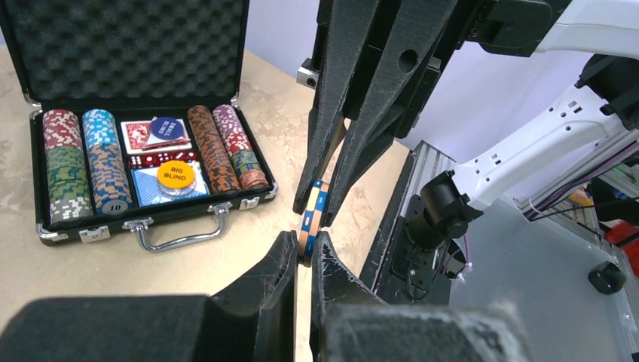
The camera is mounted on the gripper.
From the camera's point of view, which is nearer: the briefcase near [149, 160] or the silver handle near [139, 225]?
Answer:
The silver handle.
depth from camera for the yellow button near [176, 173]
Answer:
45.7 centimeters.
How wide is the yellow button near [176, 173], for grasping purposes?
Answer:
4.9 centimeters.
